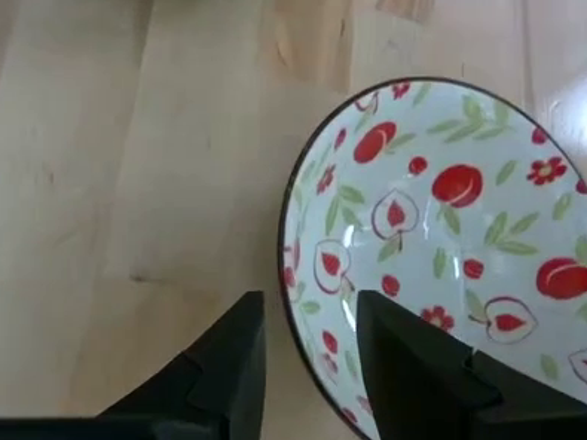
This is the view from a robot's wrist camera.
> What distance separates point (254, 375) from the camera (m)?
0.083 m
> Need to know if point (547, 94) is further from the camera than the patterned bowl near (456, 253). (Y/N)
Y
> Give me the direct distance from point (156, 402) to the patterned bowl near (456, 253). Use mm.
159 mm
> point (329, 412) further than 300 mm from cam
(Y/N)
N
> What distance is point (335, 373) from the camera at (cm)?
14.2 cm
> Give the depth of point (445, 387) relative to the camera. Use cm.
6.4 cm
